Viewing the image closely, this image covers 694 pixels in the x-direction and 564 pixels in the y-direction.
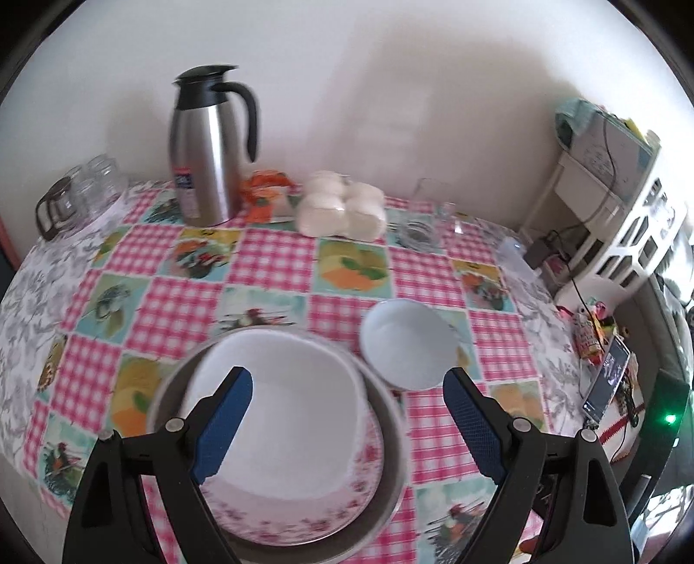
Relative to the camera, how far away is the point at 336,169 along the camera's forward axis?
1.806 ft

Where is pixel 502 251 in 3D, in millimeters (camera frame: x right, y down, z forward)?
(356, -107, 524)

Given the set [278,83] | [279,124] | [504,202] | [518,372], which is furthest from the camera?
[504,202]

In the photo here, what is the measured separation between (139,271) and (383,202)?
42.6 cm

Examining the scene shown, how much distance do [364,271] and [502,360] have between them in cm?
25.8

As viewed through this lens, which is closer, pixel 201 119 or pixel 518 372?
pixel 201 119

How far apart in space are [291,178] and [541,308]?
24.54 inches

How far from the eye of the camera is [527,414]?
0.986ft

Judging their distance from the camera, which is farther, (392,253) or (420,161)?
(420,161)

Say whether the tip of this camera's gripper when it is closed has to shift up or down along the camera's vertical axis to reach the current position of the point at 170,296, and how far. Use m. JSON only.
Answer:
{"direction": "up", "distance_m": 0.037}

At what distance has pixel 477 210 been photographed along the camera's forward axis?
2.070 feet

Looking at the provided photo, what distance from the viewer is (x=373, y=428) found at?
0.223 meters

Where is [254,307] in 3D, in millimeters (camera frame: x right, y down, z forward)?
(-120, 12, 336)

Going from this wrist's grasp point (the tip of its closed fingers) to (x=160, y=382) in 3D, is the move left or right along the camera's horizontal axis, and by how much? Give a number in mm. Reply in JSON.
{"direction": "left", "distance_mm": 218}

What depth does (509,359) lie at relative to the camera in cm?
35.6

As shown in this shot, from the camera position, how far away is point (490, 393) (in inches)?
12.39

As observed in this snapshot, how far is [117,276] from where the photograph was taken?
31.3cm

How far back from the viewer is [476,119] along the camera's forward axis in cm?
43.9

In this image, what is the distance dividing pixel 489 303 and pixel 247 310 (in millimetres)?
388

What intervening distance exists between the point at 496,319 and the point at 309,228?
1.140ft

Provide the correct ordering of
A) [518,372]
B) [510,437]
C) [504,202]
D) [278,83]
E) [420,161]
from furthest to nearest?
[504,202] → [420,161] → [278,83] → [518,372] → [510,437]

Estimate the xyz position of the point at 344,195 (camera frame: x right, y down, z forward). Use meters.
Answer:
(-0.003, -0.174, 0.423)

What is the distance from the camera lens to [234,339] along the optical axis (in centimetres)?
16.8

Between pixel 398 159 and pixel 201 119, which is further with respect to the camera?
pixel 398 159

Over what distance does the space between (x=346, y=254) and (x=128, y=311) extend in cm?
35.0

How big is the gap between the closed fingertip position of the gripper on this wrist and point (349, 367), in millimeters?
48

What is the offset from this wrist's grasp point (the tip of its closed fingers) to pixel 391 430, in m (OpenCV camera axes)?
(0.042, 0.087, 0.091)
